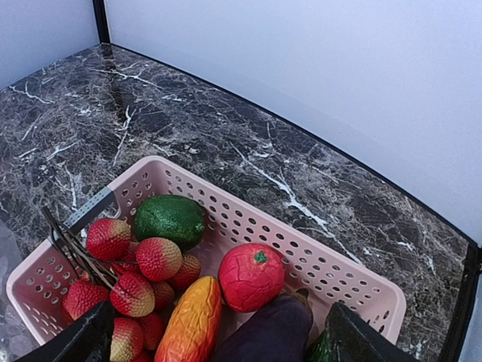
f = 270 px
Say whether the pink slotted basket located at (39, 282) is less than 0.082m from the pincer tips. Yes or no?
No.
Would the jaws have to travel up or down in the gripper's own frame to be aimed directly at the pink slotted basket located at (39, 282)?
Shift down.
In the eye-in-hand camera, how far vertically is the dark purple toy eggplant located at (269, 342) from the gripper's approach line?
Offset is 0.10m down.
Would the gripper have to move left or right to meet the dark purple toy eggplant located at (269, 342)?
That's right.
